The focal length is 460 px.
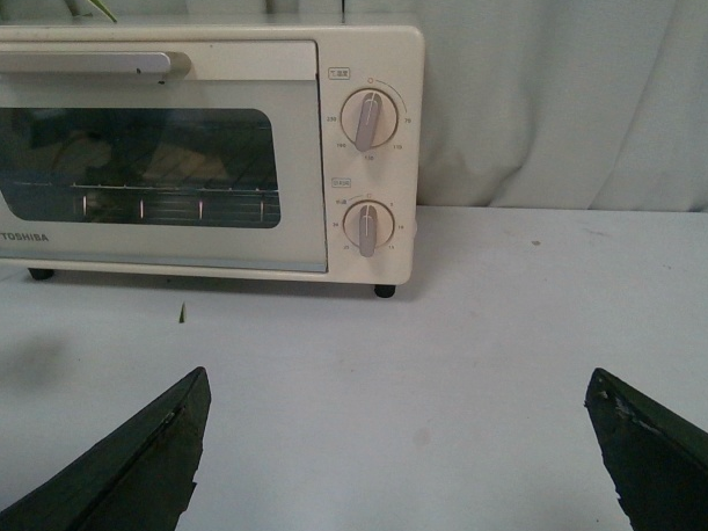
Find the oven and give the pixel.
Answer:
(201,154)

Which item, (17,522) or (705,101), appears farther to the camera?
(705,101)

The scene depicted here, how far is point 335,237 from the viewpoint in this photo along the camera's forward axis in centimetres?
34.3

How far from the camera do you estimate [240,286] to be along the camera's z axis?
0.408 m

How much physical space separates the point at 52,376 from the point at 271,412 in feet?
0.526

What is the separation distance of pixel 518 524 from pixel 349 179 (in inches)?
8.92

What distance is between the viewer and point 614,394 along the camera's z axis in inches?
3.52

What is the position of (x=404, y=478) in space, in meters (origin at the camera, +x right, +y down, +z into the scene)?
(0.028, 0.117, 0.250)

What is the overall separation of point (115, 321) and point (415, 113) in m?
0.279

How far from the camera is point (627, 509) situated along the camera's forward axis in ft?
0.283

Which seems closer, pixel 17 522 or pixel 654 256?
pixel 17 522

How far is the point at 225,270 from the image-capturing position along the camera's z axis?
0.366 m

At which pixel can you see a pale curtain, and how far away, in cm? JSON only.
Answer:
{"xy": [560, 96], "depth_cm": 47.5}

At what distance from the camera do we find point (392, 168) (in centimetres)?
31.0

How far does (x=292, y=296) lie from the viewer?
1.300 feet

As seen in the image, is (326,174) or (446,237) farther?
(446,237)

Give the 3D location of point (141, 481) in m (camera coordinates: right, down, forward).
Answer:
(-0.034, 0.034, 0.072)

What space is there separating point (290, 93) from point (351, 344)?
18.0 centimetres

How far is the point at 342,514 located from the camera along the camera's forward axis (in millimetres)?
231
